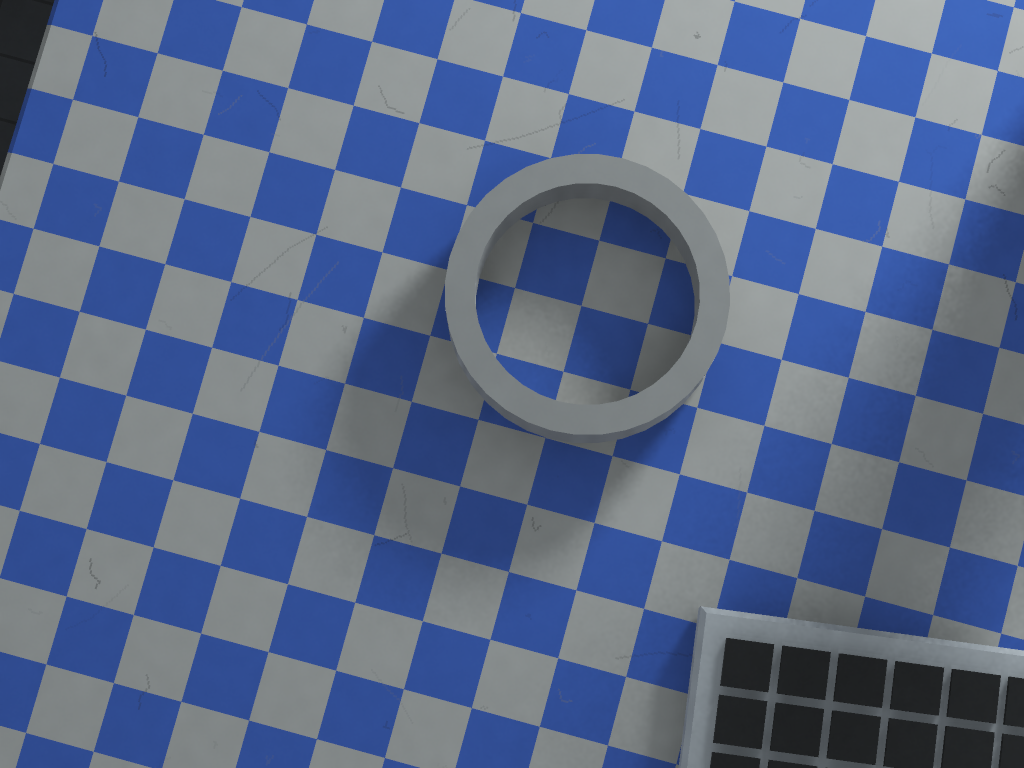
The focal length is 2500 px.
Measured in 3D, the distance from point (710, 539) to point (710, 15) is 18.5 centimetres.
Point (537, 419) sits 83.5 centimetres from the camera.
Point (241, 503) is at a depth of 85.6 centimetres.
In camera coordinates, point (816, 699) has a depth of 83.2 centimetres.
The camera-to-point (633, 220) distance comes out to 86.9 centimetres.
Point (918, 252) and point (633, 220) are 10.0 centimetres apart.
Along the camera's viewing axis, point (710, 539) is 85.4 centimetres out.
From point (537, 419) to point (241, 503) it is 10.7 centimetres.
